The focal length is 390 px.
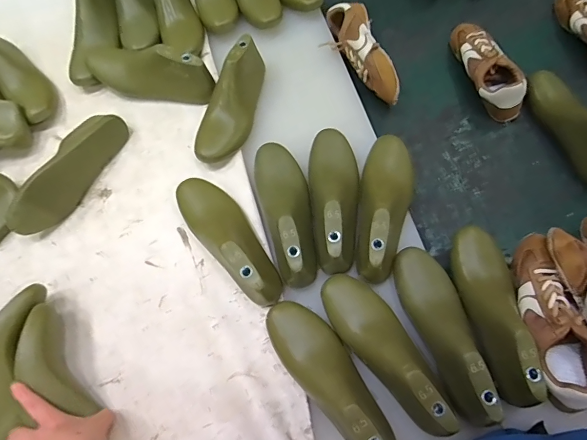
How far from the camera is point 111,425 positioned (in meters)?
0.523

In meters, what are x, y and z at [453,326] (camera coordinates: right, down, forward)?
(0.203, 0.135, 0.476)

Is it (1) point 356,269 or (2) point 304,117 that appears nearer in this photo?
(1) point 356,269

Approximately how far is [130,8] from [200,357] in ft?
2.206

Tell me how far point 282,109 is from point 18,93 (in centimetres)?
47.8

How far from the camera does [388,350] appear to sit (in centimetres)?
46.9

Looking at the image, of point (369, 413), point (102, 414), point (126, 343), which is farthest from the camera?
point (126, 343)

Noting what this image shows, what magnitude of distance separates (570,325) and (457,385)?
0.519 ft

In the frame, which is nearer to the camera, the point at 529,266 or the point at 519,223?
the point at 529,266

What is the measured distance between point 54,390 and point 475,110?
80.3 centimetres

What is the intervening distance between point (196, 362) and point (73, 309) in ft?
0.692

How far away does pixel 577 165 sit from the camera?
0.639m

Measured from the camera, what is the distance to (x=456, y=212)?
0.633 meters

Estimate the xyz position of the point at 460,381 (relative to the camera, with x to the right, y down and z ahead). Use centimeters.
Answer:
(20.3, 19.5, 45.5)

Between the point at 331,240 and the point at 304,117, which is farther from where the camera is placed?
the point at 304,117

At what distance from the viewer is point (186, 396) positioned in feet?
1.796

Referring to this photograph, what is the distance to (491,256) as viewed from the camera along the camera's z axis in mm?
530

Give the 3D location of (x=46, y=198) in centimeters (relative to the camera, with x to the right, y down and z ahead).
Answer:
(-38.0, -3.4, 62.1)

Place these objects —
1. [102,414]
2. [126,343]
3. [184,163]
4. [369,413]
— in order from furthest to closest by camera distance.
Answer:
[184,163]
[126,343]
[102,414]
[369,413]

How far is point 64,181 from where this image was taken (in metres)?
0.638

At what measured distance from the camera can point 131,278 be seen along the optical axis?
2.034 feet

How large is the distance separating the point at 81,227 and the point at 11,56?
1.189 feet

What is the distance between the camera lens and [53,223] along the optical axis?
649 millimetres
